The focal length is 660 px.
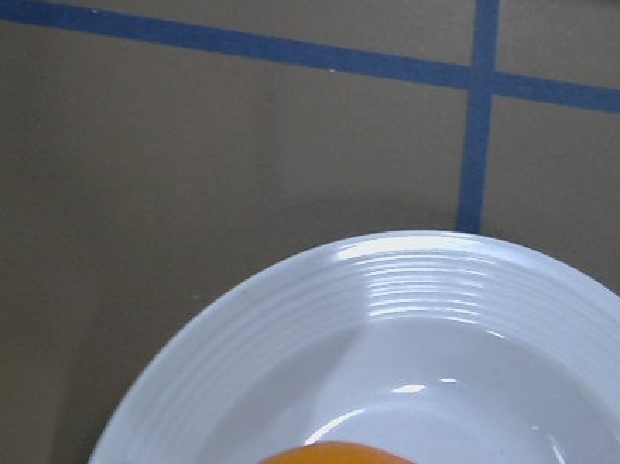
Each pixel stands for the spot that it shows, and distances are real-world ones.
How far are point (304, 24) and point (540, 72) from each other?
0.321ft

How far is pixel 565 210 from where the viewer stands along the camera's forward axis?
26.3cm

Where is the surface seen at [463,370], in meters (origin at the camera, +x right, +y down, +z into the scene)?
(0.053, 0.047, 0.228)

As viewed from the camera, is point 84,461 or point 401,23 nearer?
point 84,461

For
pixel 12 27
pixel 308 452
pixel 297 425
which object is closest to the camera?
pixel 308 452

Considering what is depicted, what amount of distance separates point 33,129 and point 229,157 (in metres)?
0.075

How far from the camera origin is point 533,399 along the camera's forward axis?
0.230m

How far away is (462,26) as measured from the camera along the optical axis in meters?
0.266

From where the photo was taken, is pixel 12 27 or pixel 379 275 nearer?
pixel 379 275

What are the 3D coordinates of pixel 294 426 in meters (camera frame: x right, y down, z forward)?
(-0.005, 0.066, 0.225)

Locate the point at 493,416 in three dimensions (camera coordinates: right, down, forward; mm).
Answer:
(64, 65, 234)

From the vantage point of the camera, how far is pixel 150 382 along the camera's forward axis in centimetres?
20.1

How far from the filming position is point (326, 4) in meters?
0.261

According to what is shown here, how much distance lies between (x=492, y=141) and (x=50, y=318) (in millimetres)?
182

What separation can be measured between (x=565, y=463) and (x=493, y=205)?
0.097 meters

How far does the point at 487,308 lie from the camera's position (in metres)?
0.221

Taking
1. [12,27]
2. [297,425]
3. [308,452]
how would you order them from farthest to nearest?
1. [12,27]
2. [297,425]
3. [308,452]

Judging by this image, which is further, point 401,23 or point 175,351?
point 401,23

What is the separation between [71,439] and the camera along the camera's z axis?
0.764ft

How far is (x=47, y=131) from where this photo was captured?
0.244 meters

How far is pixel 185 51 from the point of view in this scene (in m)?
0.253

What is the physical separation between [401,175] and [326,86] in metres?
0.046

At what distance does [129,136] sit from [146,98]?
0.64 inches
